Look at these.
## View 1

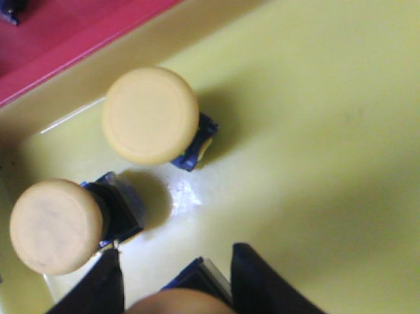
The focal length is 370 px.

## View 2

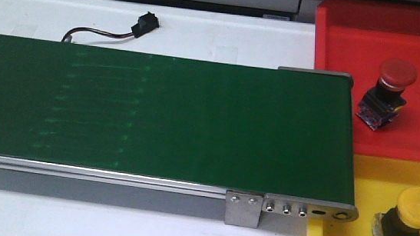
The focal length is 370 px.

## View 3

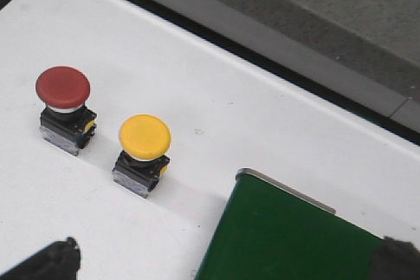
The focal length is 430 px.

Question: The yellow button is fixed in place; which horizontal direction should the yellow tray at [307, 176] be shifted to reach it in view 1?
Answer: Left.

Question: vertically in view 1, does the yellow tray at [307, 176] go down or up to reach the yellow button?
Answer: Up.

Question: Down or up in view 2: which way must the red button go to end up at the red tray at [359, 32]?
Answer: Up.

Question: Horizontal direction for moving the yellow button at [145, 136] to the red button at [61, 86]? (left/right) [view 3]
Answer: Left.

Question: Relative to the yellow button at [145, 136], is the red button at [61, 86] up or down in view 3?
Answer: Up.

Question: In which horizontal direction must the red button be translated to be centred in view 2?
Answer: Left.

